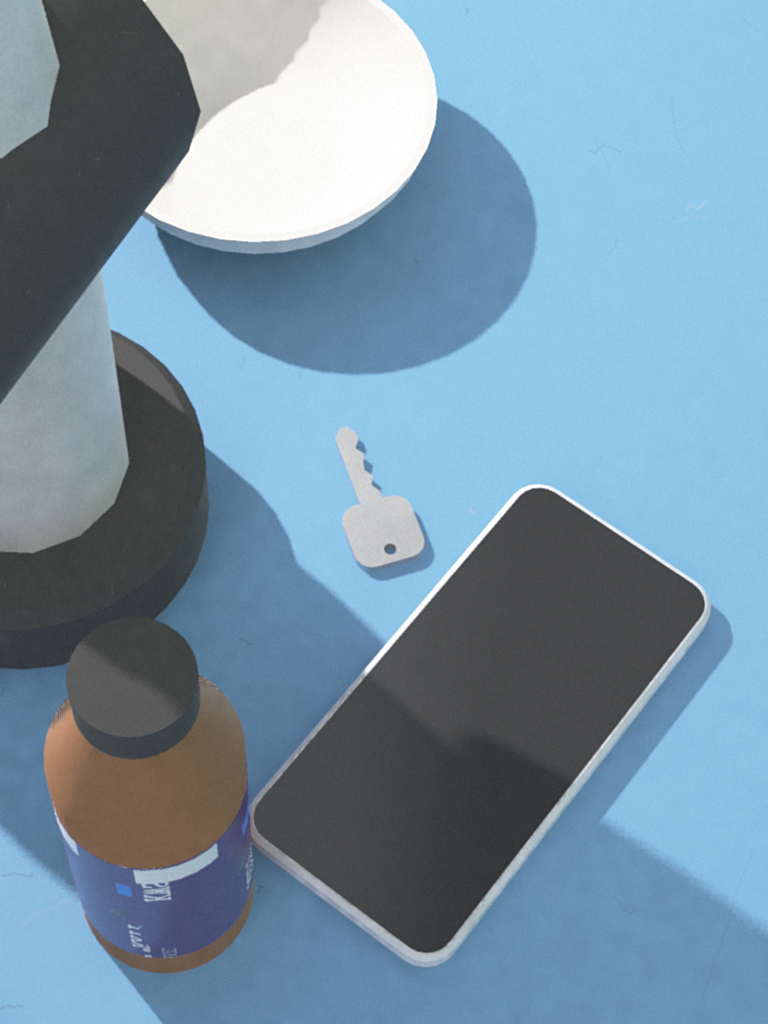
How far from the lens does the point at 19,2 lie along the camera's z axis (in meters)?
0.45

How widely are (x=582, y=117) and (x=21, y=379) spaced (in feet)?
0.95

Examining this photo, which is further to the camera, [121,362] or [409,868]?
[121,362]

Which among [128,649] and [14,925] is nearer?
[128,649]

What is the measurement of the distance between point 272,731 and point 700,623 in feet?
0.45

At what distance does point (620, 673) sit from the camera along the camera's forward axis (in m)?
0.63

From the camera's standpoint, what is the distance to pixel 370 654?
0.64m

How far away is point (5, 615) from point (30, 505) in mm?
36

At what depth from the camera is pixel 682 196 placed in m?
0.73

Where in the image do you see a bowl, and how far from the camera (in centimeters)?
[293,120], 73.6 centimeters

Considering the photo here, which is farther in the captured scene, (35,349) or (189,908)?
(189,908)

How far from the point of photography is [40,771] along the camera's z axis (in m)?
0.62

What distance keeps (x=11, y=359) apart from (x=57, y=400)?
0.235 ft

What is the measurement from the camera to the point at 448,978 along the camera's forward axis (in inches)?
23.26

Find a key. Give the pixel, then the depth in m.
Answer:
(376, 516), 0.659 m

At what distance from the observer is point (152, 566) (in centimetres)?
61.5

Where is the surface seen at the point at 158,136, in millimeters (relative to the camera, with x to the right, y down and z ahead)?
(-55, -92, 506)

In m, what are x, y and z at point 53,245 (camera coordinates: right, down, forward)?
(-0.077, -0.062, 0.481)

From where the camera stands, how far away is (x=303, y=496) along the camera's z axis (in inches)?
26.22
